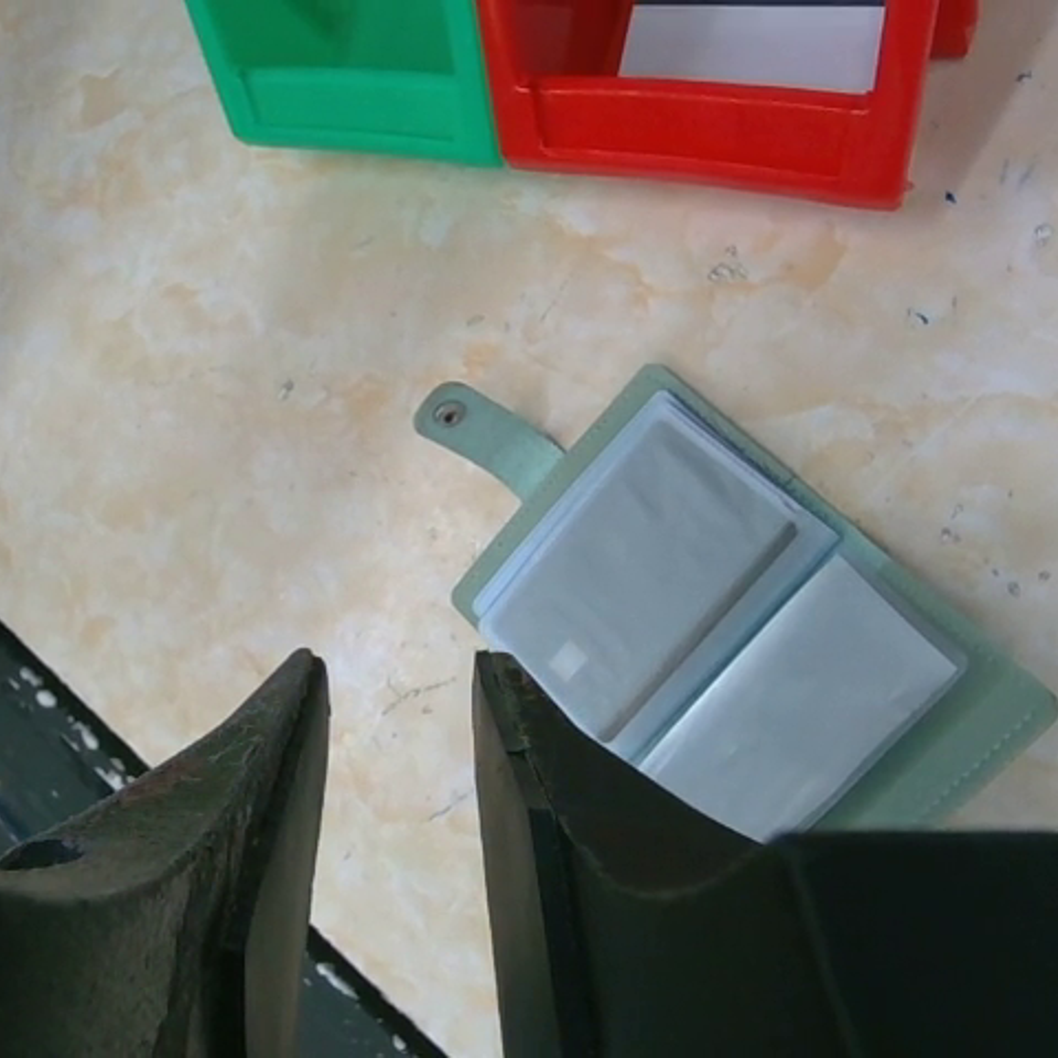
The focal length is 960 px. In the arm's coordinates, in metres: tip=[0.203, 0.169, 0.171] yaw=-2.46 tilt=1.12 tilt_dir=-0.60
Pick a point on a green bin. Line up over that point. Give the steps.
Green bin: pixel (347, 76)
Going straight down, the gripper lands at: (673, 683)
Error right in the picture ≈ -0.091 m
Error up in the picture ≈ 0.201 m
Picture right, in the arm's axes = (cos(yaw), sin(yaw)) = (cos(-2.46), sin(-2.46)) = (-0.777, -0.630)
Picture up, in the arm's axes = (-sin(yaw), cos(yaw)) = (0.630, -0.777)
Move = error right × picture right + error up × picture up = -0.091 × (-0.777, -0.630) + 0.201 × (0.630, -0.777) = (0.197, -0.099) m
New position = tip + move = (0.203, 0.169) + (0.197, -0.099) = (0.400, 0.070) m
Distance to move = √(0.197² + (-0.099)²) = 0.220 m
Lined up already (within 0.02 m)? 0.220 ≥ 0.02, so no
